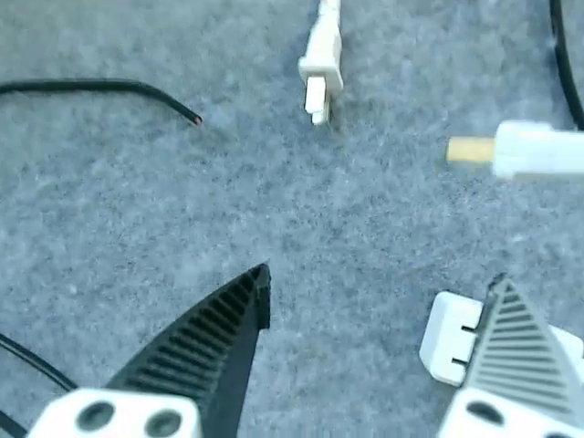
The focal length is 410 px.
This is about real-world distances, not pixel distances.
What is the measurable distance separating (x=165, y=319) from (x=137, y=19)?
0.133 metres

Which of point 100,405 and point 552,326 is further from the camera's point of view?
point 552,326

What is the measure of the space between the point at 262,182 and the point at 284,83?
4.2 cm

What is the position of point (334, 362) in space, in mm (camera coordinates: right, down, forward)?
(17, 57, 166)

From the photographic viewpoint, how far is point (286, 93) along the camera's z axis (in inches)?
6.76

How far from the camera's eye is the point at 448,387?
0.159 metres

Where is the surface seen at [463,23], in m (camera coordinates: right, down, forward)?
(0.066, -0.076, 0.160)

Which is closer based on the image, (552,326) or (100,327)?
(552,326)

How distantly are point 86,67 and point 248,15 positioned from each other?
0.078 metres

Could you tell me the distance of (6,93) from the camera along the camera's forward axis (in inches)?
7.68

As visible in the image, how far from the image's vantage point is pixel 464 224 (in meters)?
0.159

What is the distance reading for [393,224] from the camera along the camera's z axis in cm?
16.3

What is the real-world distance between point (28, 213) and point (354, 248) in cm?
15.0

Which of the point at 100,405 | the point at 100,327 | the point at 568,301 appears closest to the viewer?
the point at 100,405

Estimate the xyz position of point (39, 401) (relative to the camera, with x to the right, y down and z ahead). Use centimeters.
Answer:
(-11.6, 8.3, 18.9)

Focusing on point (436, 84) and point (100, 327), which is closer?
point (436, 84)

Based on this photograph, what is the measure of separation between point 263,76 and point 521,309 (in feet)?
0.424

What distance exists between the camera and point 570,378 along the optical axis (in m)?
0.081

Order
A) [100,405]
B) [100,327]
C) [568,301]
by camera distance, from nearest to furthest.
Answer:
[100,405]
[568,301]
[100,327]

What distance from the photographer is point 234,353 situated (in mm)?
97

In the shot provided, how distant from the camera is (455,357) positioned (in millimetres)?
141

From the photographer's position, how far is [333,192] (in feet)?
0.549

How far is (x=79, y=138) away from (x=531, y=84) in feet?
0.622
